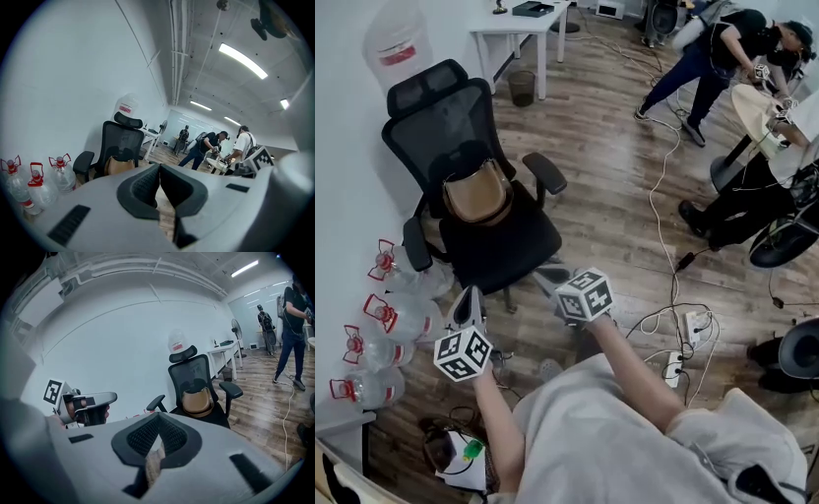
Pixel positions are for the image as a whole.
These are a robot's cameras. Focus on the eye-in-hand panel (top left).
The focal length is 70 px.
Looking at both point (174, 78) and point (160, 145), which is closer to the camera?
point (174, 78)

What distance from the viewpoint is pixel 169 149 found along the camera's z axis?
3959 millimetres

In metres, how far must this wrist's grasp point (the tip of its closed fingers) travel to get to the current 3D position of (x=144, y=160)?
2.128

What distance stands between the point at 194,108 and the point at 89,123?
5184 millimetres

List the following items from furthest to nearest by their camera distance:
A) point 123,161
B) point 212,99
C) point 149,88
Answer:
point 212,99
point 149,88
point 123,161

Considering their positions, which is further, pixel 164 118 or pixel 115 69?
pixel 164 118

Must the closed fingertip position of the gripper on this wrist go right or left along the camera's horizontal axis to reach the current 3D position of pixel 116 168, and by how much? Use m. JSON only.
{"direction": "left", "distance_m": 0.402}

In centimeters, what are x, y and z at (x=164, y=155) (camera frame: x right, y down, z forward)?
(23.8, 120.1, 287.9)

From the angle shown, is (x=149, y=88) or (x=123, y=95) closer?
(x=123, y=95)

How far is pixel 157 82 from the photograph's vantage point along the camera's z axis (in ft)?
6.969

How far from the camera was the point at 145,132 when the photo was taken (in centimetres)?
199.0

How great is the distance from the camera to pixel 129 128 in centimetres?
95.0

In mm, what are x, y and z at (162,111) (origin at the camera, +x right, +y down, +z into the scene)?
(220, -790, 4100)

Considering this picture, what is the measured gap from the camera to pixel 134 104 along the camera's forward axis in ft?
3.612

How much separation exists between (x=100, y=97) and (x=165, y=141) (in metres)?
4.203

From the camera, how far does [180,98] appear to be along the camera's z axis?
4543 mm

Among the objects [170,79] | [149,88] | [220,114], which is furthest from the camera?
[220,114]

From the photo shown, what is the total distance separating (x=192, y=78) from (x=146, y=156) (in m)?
3.974

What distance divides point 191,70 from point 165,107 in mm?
2437

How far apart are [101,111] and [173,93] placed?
3.239 m

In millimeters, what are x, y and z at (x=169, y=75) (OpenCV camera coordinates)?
(468, -1989, 2608)

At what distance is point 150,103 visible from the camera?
7.493 ft

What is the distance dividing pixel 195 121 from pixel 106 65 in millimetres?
5029

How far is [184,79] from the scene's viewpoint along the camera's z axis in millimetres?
3193

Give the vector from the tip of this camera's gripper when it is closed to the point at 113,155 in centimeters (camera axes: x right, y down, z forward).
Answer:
(-47.9, 26.0, 57.4)

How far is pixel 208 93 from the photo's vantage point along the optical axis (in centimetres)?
355.4

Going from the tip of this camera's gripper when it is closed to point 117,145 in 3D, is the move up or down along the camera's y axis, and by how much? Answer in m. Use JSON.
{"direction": "down", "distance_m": 0.159}
